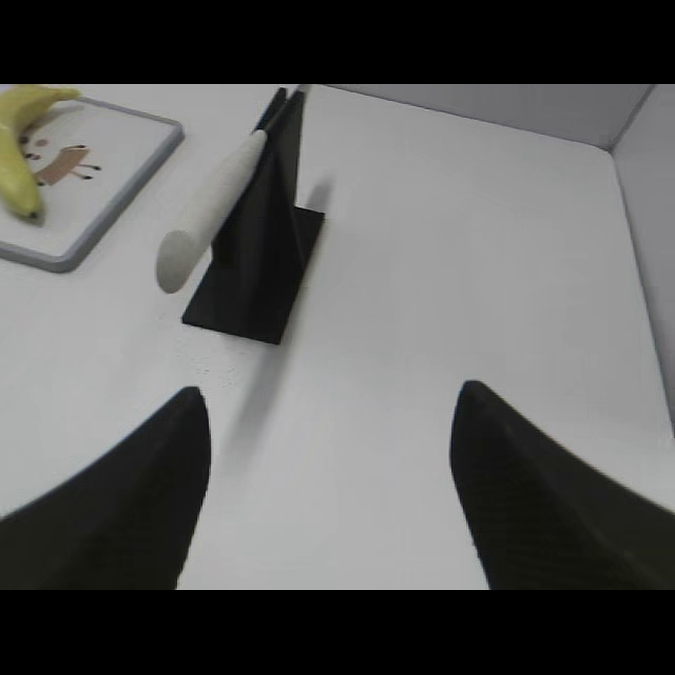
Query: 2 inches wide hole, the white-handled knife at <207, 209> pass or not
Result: Yes
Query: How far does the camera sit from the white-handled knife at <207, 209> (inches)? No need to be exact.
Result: 11 inches
